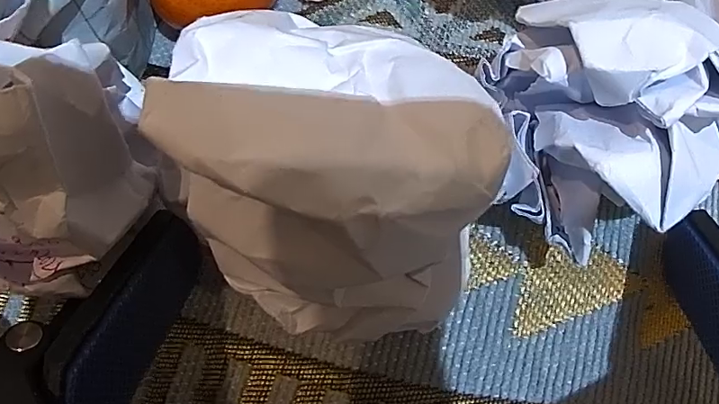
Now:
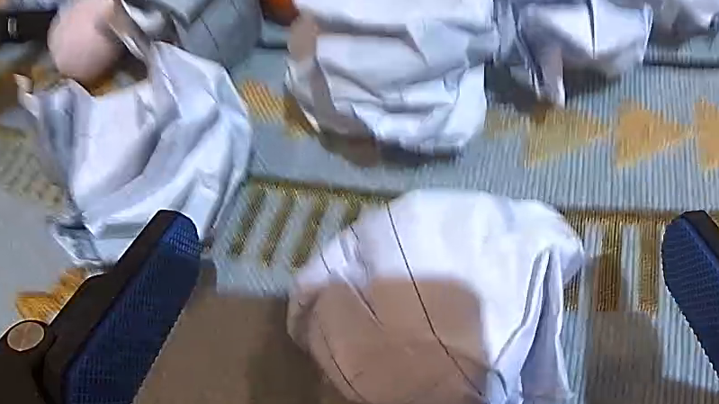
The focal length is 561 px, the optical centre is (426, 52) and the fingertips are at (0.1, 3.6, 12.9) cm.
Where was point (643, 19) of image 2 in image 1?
out of view
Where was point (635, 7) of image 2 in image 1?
[716, 122]
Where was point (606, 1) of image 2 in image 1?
[689, 130]
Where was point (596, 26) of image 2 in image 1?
[672, 177]
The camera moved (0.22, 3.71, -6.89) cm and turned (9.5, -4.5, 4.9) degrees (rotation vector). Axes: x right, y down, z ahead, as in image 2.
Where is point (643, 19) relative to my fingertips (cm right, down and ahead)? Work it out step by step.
Same point in image 1: out of view, so can't triangulate
Depth by eye ≈ 16.1 cm
Right of the camera ≈ 6.6 cm
Down from the camera ≈ -1.0 cm
Offset = (right, down, depth) - fingertips = (6.6, -1.0, 16.1) - (0.1, 3.6, 12.9) = (6.5, -4.6, 3.2) cm
Between the fingers? no
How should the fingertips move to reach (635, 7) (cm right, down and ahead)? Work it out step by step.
Same point in image 1: (716, 122)
Lens distortion: significant, but it mostly cancels in the depth
Corrected for the turn = (716, 122) rotated by (-9.5, 4.5, -4.9) degrees = (795, 195)
Disparity in y = 195 - 7 = 188 px
Pixels from centre = 195 - 52 = 143 px
Depth = (focal length * move down - pixels from centre * move ahead) / disparity = (561 * 3.71 - 143 * (-6.89)) / 188 = (2081.31 - (-985.27)) / 188 = 3066.58 / 188 = 16.3 cm
Right of the camera ≈ 6.4 cm
Down from the camera ≈ -1.4 cm
Offset = (right, down, depth) - fingertips = (6.4, -1.4, 16.3) - (0.1, 3.6, 12.9) = (6.3, -5.0, 3.4) cm
Between the fingers? no
